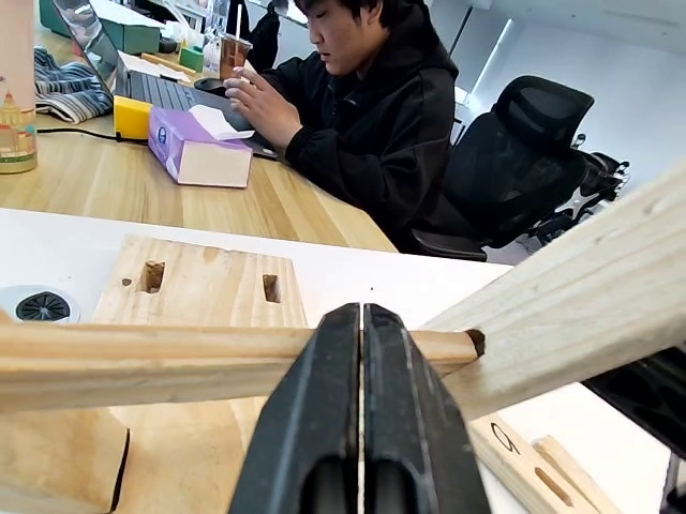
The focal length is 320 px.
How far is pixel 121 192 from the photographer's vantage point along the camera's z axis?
33.6cm

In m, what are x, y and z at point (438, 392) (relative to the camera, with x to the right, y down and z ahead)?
(0.017, 0.022, 0.063)

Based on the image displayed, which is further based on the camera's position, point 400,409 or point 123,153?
point 123,153

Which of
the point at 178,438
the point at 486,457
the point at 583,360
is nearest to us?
the point at 583,360

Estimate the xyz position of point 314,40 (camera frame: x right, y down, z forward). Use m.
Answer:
(-0.071, -0.454, 0.612)

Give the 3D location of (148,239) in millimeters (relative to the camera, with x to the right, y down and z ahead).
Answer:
(-151, -31, 242)

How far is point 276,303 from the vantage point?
23.8 centimetres

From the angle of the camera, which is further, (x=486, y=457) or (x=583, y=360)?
(x=486, y=457)

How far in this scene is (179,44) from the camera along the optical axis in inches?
32.07

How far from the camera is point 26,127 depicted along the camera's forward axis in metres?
0.305

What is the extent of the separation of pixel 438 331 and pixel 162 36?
103.6cm

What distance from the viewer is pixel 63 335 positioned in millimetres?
66

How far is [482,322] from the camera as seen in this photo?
0.350ft

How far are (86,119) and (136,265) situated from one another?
33.5 cm

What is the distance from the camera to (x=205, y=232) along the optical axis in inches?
12.22

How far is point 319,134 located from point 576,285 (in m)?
0.549

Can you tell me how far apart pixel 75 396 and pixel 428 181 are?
603mm

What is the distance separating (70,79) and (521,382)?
24.47 inches

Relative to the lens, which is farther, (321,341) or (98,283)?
(98,283)

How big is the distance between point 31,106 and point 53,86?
0.153 m

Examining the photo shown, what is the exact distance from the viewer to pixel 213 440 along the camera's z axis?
0.539 ft

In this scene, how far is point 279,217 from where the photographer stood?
0.420m

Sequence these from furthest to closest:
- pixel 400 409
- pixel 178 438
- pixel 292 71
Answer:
pixel 292 71 > pixel 178 438 > pixel 400 409
